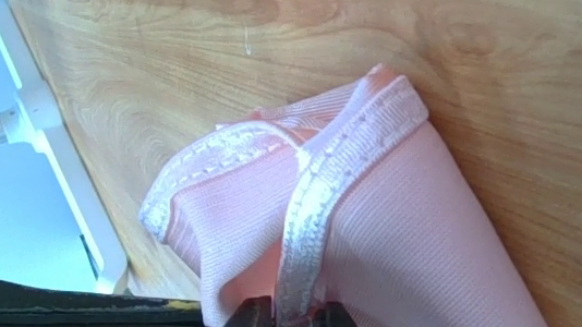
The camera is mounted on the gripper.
Operator: Point <186, 234> is how far from the camera (cm)?
Robot: 13.5
Operator: Let me know how far beyond point <567, 137> point <202, 86> sits along the viewing direction. Give it in cm.
Robot: 13.6
Operator: How far does the camera sit from point <372, 230> (cm)?
Robot: 11.2
Operator: Does point <323, 190> lie beyond 19 cm of the camera? (Y/N)
Robot: N
Operator: Please tell me the depth of point <346, 179> as seen from the camera. Give it in cm.
Robot: 11.3
Operator: Could you estimate how far point <420, 183> is from the camera (cm)?
Robot: 11.2
Operator: Not the pixel distance, the real one: how far is point <420, 183> from point <186, 234> (cm)?
Robot: 4.8
